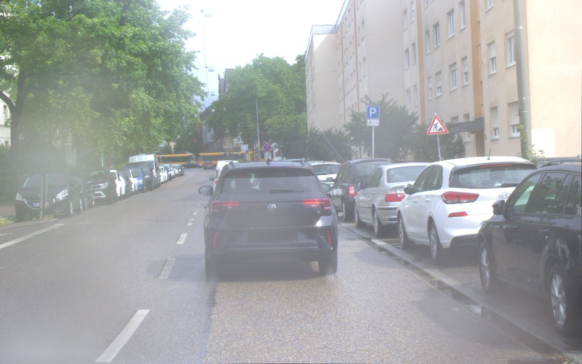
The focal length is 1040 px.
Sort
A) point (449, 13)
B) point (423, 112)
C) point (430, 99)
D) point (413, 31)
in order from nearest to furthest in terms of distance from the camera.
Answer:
1. point (449, 13)
2. point (423, 112)
3. point (430, 99)
4. point (413, 31)

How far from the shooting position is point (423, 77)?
6912cm

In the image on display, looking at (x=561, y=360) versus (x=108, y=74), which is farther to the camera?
(x=108, y=74)

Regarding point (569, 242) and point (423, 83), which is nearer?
point (569, 242)

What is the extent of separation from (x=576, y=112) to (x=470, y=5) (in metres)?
15.1

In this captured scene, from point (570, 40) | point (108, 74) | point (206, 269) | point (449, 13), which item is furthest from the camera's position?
point (449, 13)

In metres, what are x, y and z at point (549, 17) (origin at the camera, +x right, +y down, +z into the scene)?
(9.43, -5.79, 37.69)

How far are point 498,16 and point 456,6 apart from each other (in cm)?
1077

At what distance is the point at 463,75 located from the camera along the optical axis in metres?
55.1

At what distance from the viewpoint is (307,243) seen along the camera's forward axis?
12.8 meters

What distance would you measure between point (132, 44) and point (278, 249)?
1258 inches

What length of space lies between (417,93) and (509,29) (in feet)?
104

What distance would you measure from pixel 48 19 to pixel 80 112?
17.7 metres

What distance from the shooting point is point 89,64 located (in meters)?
43.9

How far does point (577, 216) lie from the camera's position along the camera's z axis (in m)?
8.18

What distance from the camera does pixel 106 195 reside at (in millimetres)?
41938

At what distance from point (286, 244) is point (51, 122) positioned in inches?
1879

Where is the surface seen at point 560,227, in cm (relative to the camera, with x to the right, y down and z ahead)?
(215, 38, 822)

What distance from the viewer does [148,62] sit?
43094 millimetres

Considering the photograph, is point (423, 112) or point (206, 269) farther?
point (423, 112)

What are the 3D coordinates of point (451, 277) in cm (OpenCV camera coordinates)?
(219, 132, 1401)

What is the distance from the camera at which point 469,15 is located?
51517mm

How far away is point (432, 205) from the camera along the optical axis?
15.2m
